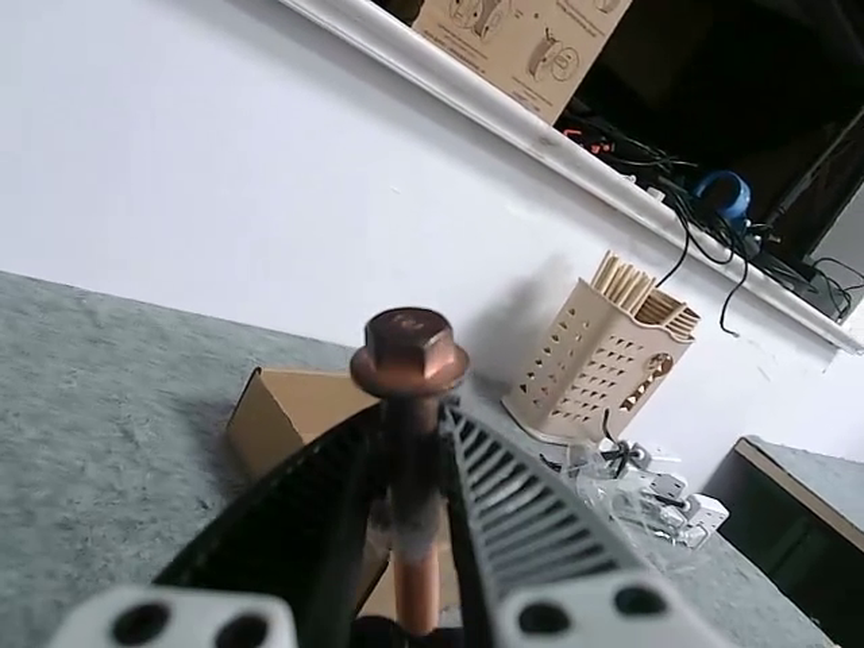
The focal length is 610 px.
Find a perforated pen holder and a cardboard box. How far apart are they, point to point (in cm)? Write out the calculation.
Perforated pen holder: at (598, 361), depth ≈ 60.7 cm
Cardboard box: at (535, 47), depth ≈ 55.1 cm
Difference across the image ≈ 29.5 cm
Depth difference = 60.7 − 55.1 = 5.6 cm
Total distance = √(difference across the image² + depth difference²) = √(29.5² + 5.6²) = 30.0 cm
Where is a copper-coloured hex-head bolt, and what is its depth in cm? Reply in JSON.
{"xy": [409, 358], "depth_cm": 9.8}
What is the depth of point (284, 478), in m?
0.107
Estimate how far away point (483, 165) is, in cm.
55.8
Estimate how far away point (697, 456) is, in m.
1.036
